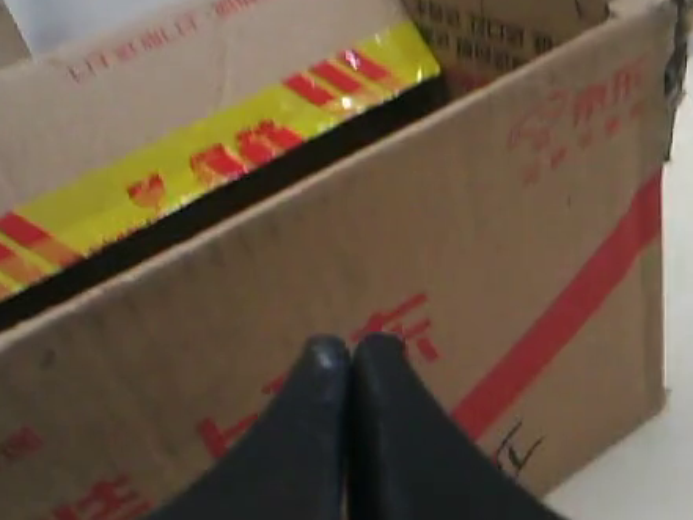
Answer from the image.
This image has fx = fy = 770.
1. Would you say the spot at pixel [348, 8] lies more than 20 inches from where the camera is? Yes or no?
no
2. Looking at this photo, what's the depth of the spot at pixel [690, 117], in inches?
21.6 inches
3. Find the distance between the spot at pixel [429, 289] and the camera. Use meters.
0.241 meters
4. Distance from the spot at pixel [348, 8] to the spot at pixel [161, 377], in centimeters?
21.8 centimeters
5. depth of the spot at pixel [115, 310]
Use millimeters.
185 millimeters
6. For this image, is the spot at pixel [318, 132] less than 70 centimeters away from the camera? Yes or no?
yes
